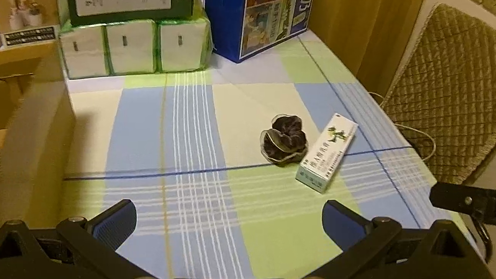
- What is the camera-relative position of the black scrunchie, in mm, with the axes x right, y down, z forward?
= [64, 12, 341]
